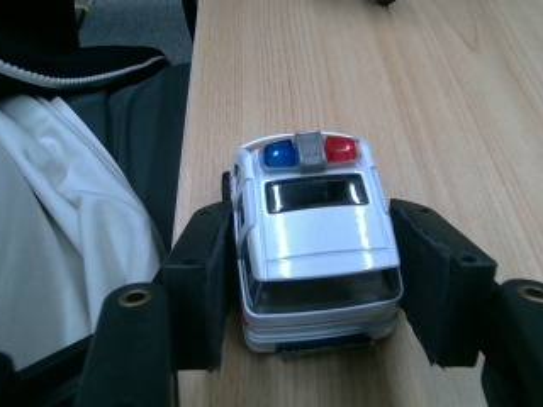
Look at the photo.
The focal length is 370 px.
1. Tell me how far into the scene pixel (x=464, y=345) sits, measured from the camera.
2.6 in from the camera.
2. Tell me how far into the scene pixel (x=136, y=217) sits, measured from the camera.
6.3 in from the camera.
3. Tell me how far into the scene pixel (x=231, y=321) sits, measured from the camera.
3.5 in from the camera.
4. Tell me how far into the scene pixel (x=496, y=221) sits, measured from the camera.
4.5 in from the camera.
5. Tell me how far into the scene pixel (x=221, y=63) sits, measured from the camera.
6.2 in from the camera.
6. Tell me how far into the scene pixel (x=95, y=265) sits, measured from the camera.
5.7 in from the camera.
